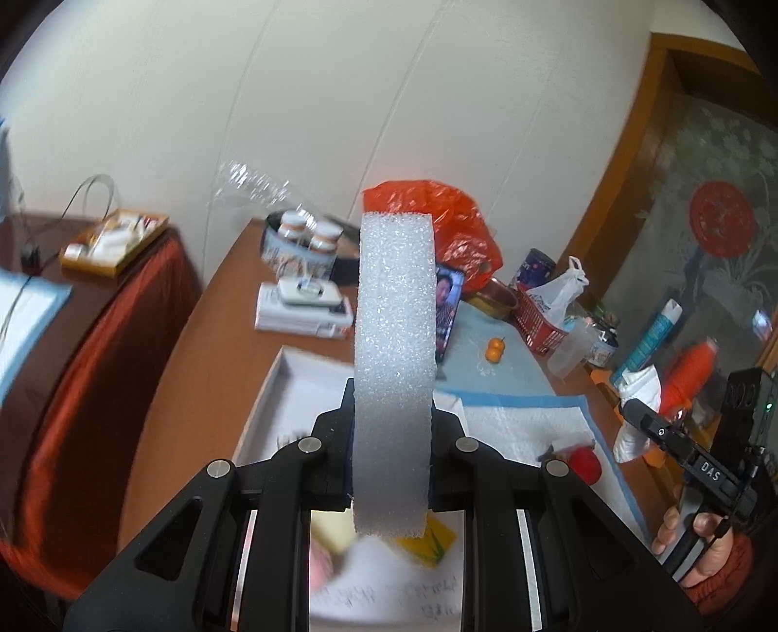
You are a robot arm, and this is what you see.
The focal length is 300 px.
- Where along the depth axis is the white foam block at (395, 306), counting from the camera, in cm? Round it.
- 7 centimetres
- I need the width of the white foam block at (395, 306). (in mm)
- 19 millimetres
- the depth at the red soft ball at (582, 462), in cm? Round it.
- 37 centimetres
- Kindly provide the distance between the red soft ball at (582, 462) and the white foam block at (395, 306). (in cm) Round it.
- 49 centimetres
